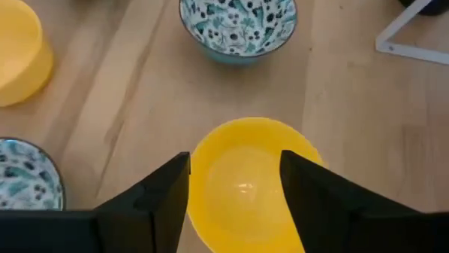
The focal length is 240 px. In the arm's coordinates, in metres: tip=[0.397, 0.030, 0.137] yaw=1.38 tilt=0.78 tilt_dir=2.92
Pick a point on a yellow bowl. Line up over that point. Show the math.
Yellow bowl: at (10, 61)
Going straight down, the gripper lands at: (216, 196)
Gap right in the image: about -0.226 m
Gap up in the image: about 0.138 m
Image right, in the arm's axes = (cos(yaw), sin(yaw)) = (cos(1.38), sin(1.38)) = (0.190, 0.982)
Image up, in the arm's axes = (-sin(yaw), cos(yaw)) = (-0.982, 0.190)
Move = gap right * image right + gap up * image up = -0.226 * (0.190, 0.982) + 0.138 * (-0.982, 0.190) = (-0.178, -0.196) m
Target = tip + move = (0.397, 0.030) + (-0.178, -0.196) = (0.219, -0.166) m
Length of the move = sqrt((-0.178)^2 + (-0.196)^2) = 0.265 m
Lined up before moving (within 0.02 m)? 0.265 >= 0.02, so no
